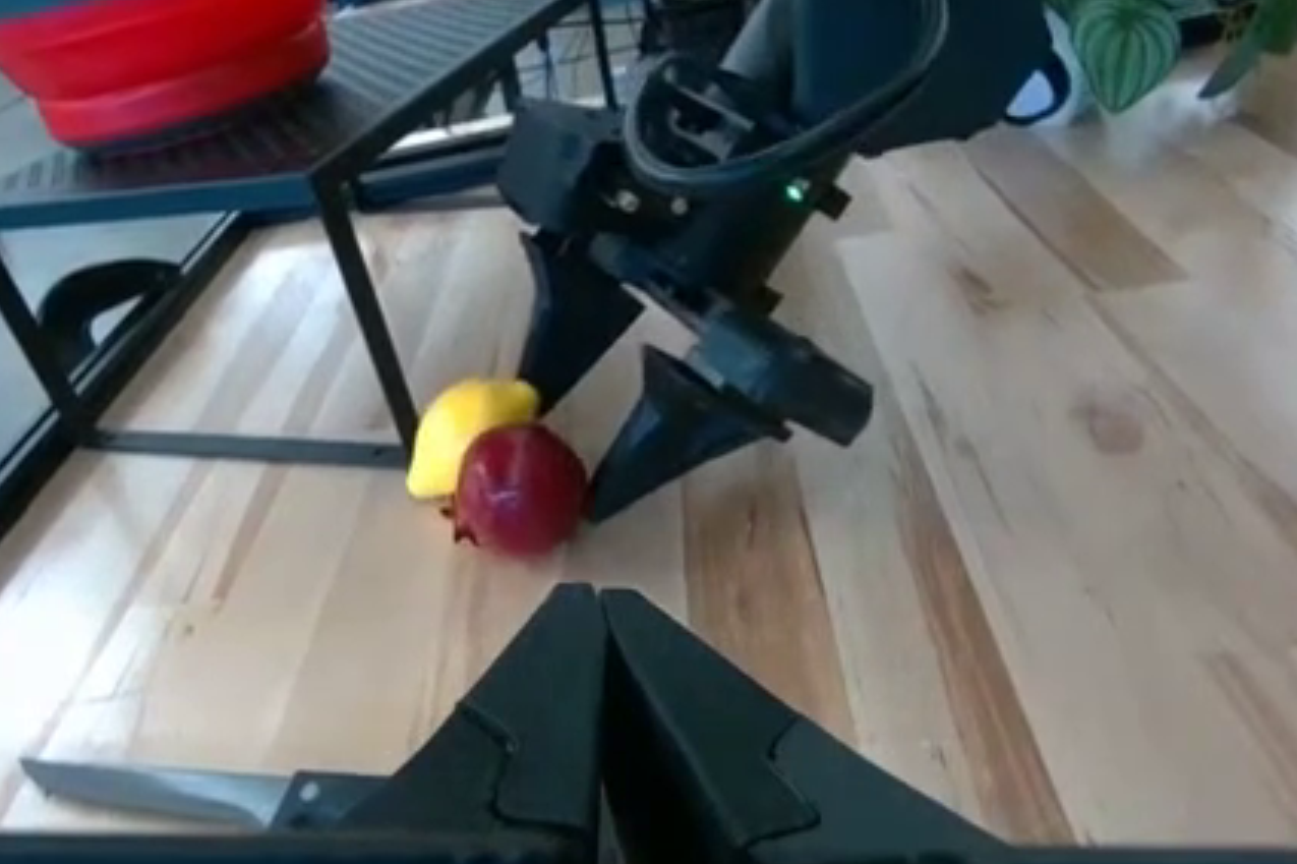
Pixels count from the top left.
I'm curious how wide the red fruit at (520,483) is.
A) 4.7 centimetres
B) 9.8 centimetres
=> A
From the camera, how far is the red fruit at (520,483)?
A) 56.8 centimetres
B) 35.7 centimetres
=> B
What's the z-distance of the yellow fruit at (486,404) from the camera?
A) 19.6 centimetres
B) 9.6 centimetres
C) 82.2 centimetres
D) 40.1 centimetres
=> D
